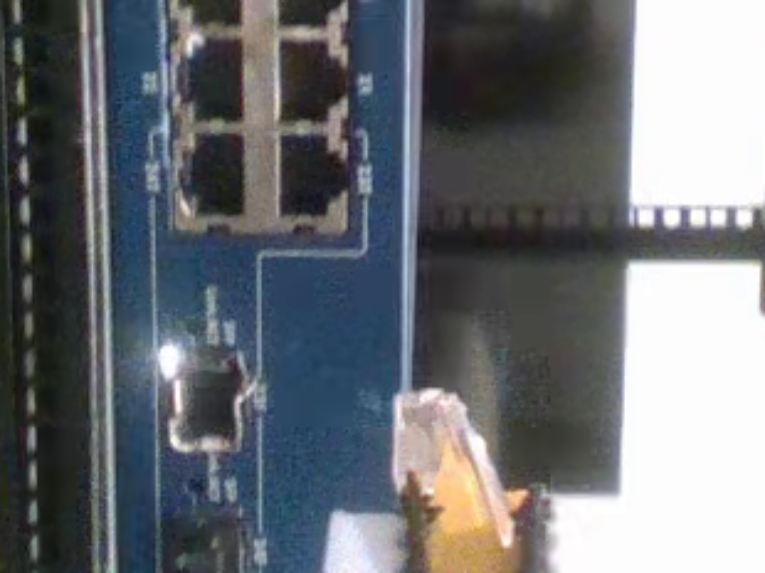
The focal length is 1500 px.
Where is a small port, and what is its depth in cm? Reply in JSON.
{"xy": [314, 82], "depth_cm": 22.1}
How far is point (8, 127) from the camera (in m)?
0.21
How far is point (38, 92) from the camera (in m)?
0.21
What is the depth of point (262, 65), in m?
0.22
